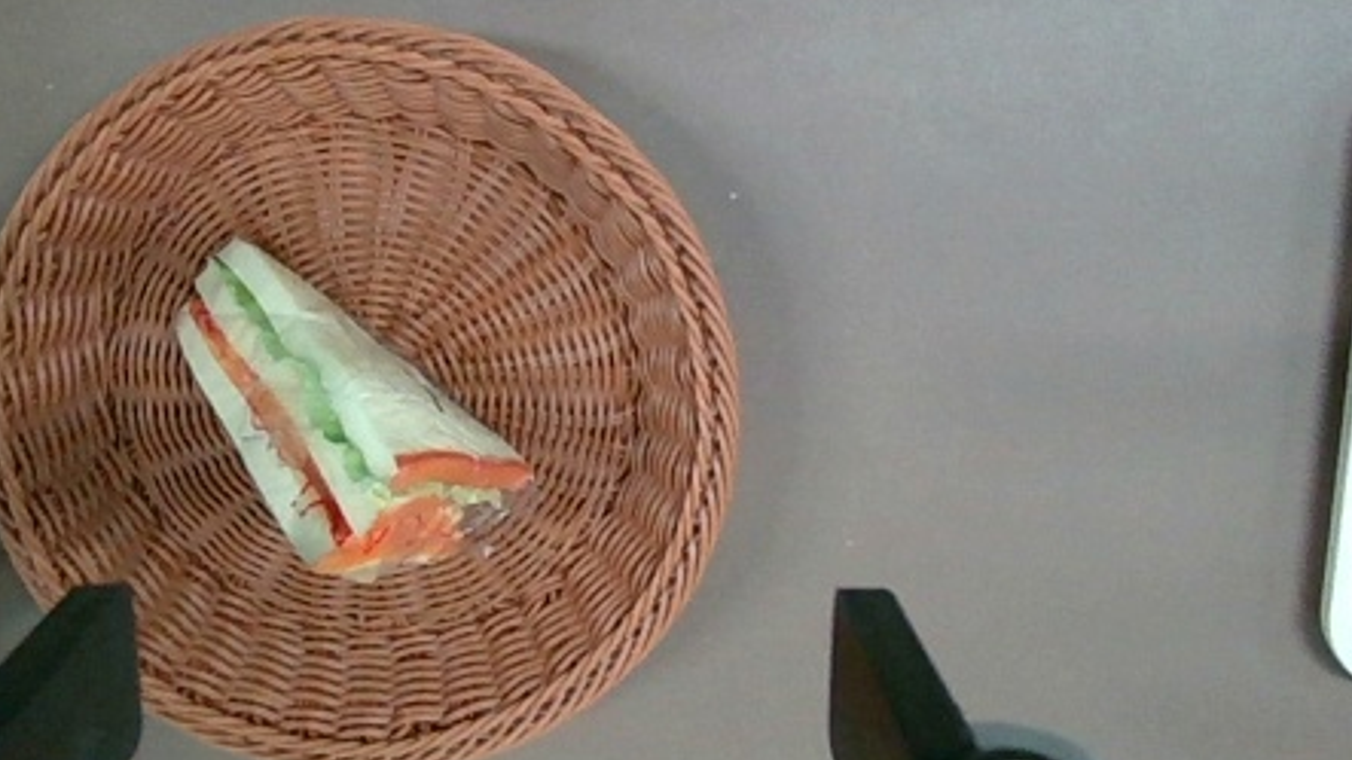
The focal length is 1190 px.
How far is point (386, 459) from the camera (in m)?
0.375
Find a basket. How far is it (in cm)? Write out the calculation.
Location: (547, 245)
Endpoints: (77, 126), (643, 661)
Size in the image = sqrt((643 - 77)^2 + (661 - 126)^2) = 779 px
Actual size ≈ 29.0 cm
Depth = focal length * actual size / size in the image = 1190 * 29.0 / 779 = 44.3 cm
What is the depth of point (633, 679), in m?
0.510
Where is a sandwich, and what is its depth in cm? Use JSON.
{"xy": [340, 450], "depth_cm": 37.9}
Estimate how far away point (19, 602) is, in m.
0.516
